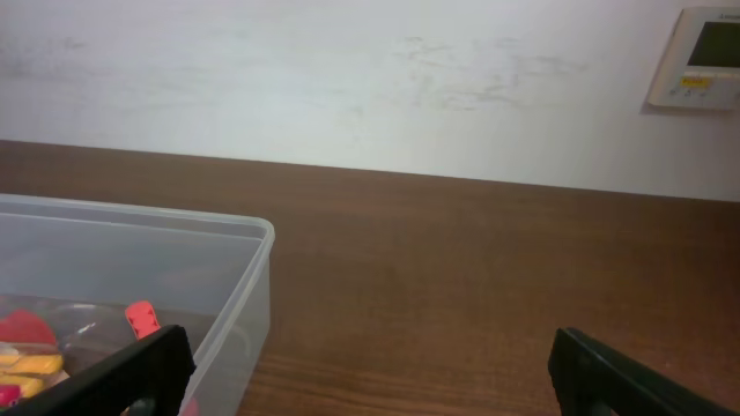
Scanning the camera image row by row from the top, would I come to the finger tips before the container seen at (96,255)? No.
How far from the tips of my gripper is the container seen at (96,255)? Approx. 314 mm.
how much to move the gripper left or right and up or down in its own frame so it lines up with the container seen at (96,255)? 228 mm left, then 96 mm down.
